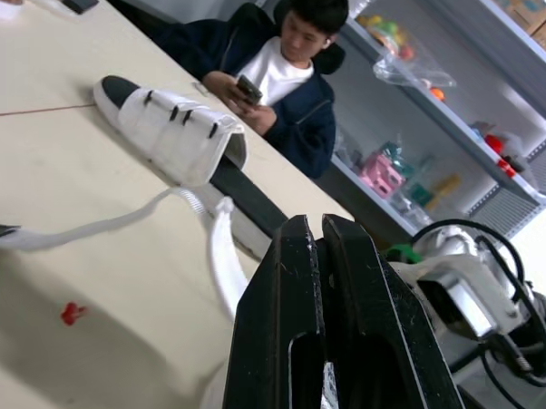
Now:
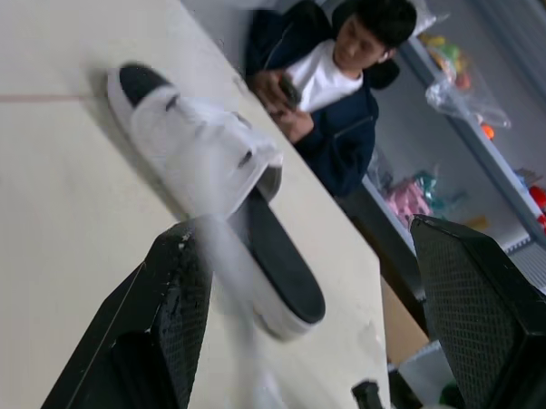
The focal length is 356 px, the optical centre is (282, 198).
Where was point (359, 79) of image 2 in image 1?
[309, 67]
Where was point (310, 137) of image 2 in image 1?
[275, 128]
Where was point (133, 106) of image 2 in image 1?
[118, 107]
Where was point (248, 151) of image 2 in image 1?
[214, 123]
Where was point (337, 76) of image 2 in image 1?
[289, 68]
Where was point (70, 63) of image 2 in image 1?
[60, 83]
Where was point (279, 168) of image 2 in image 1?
[242, 135]
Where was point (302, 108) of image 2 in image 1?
[263, 103]
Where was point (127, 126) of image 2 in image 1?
[116, 123]
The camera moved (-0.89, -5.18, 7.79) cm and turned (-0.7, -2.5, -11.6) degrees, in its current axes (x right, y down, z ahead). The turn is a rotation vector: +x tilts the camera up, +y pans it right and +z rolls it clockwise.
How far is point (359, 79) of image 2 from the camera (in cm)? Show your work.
In image 1: (309, 67)
Lens distortion: small
Corrected for the turn = (309, 67) rotated by (0.7, 2.5, 11.6) degrees = (351, 71)
Parallax in x = 351 − 359 = -8 px, too small to triangulate
Depth by eye ≈ 115.9 cm
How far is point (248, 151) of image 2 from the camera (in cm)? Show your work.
In image 1: (214, 123)
Lens distortion: small
Corrected for the turn = (214, 123) rotated by (0.7, 2.5, 11.6) degrees = (246, 108)
Parallax in y = 108 − 151 = -43 px
Pixels from centre = 108 − 198 = -90 px
Depth = (focal length × move down − pixels from centre × move ahead) ÷ parallax = (356 × (-5.18) − (-90) × 7.79) ÷ (-43) = (-1844.08 − (-701.1)) ÷ (-43) = -1142.98 ÷ (-43) = 26.6 cm
